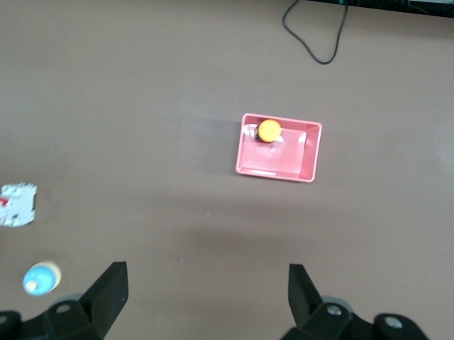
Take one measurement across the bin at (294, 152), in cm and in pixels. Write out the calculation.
Actual size ≈ 15.2 cm
Edge pixels: (239, 143), (317, 153)
Apparent size = sqrt((317 - 239)^2 + (153 - 143)^2) = 79 px
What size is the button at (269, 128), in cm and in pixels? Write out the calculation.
Actual size ≈ 4.2 cm
Edge pixels: (269, 119), (269, 142)
Apparent size = 142 - 119 = 23 px
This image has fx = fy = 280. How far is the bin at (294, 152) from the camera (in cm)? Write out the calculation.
Depth = focal length * actual size / apparent size = 280 * 15.2 / 79 = 53.9 cm
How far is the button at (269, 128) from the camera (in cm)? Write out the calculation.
Depth = focal length * actual size / apparent size = 280 * 4.2 / 23 = 51.1 cm
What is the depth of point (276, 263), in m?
0.583
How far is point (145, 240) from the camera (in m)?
0.581
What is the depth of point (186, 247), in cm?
58.1
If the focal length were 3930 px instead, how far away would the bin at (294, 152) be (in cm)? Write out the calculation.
Depth = focal length * actual size / apparent size = 3930 * 15.2 / 79 = 756.2 cm
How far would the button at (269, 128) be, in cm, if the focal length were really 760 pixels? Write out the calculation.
Depth = focal length * actual size / apparent size = 760 * 4.2 / 23 = 138.8 cm
